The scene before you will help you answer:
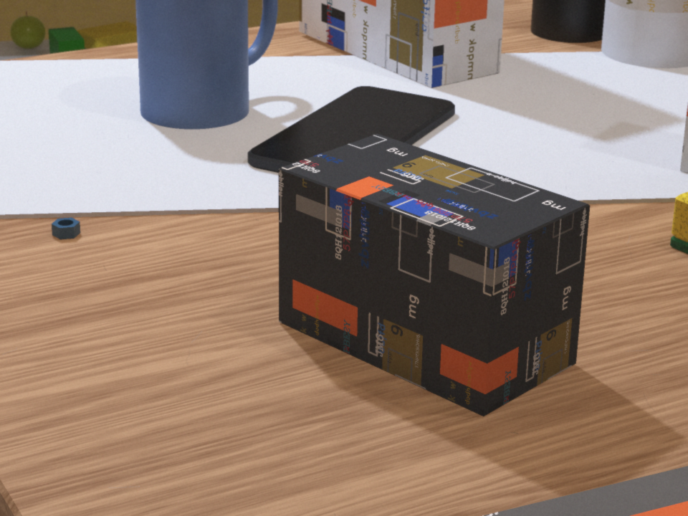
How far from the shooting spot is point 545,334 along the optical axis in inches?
25.94

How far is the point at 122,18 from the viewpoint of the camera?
4.505 metres

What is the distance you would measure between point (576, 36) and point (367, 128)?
27.5cm

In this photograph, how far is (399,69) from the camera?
105.7 cm

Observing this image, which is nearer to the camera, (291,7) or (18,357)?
(18,357)

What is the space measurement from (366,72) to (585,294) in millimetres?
358

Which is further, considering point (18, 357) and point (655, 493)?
point (18, 357)

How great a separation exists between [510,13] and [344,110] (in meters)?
0.300

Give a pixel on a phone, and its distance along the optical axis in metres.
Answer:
[352, 125], 0.939 metres

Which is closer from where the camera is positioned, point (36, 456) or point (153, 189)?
point (36, 456)

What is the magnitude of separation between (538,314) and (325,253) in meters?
0.100

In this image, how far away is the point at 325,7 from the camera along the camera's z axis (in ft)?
3.650

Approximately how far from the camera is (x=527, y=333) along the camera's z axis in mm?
648

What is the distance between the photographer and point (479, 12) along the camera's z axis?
1.033 meters

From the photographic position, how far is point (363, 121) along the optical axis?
3.103 ft

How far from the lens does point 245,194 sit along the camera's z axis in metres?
0.856

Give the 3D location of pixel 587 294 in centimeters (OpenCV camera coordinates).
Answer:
(11.9, 1.8, 75.2)

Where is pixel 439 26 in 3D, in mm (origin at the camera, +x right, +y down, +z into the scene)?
(63, -153, 1017)
